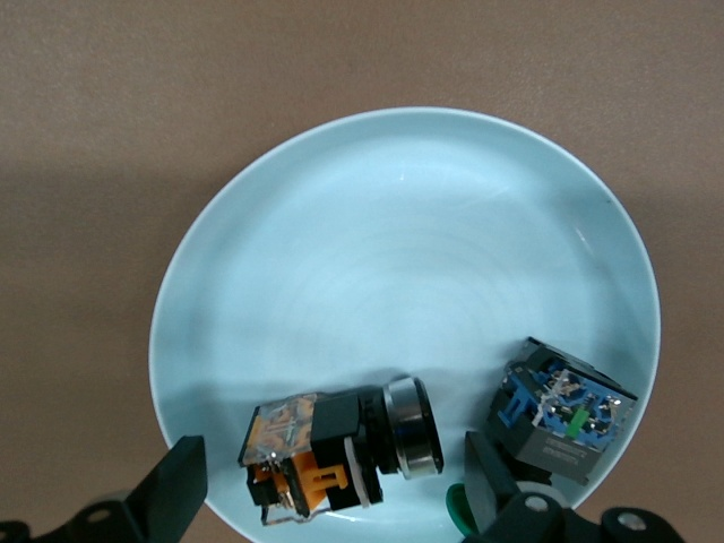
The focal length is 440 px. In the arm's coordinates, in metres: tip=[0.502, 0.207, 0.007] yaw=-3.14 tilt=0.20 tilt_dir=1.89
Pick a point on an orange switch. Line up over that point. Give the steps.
Orange switch: pixel (334, 447)
Going straight down, the gripper lands at: (338, 441)
Error right in the picture ≈ -0.002 m
Error up in the picture ≈ 0.010 m
Picture right, in the arm's axes = (cos(yaw), sin(yaw)) = (cos(-3.14), sin(-3.14)) = (-1.000, -0.002)
Picture up, in the arm's axes = (-sin(yaw), cos(yaw)) = (0.002, -1.000)
Move = error right × picture right + error up × picture up = -0.002 × (-1.000, -0.002) + 0.010 × (0.002, -1.000) = (0.002, -0.010) m
New position = tip + move = (0.502, 0.207) + (0.002, -0.010) = (0.504, 0.197) m
Distance to move = √(0.002² + (-0.010)²) = 0.010 m
Lined up to begin with (within 0.02 m)? 0.010 < 0.02, so yes
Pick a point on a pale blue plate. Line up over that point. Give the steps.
Pale blue plate: pixel (396, 226)
Going straight down, the gripper lands at: (338, 441)
Error right in the picture ≈ 0.024 m
Error up in the picture ≈ 0.078 m
Picture right, in the arm's axes = (cos(yaw), sin(yaw)) = (cos(-3.14), sin(-3.14)) = (-1.000, -0.002)
Picture up, in the arm's axes = (-sin(yaw), cos(yaw)) = (0.002, -1.000)
Move = error right × picture right + error up × picture up = 0.024 × (-1.000, -0.002) + 0.078 × (0.002, -1.000) = (-0.024, -0.078) m
New position = tip + move = (0.502, 0.207) + (-0.024, -0.078) = (0.478, 0.129) m
Distance to move = √((-0.024)² + (-0.078)²) = 0.082 m
Lined up to begin with (within 0.02 m)? 0.082 ≥ 0.02, so no
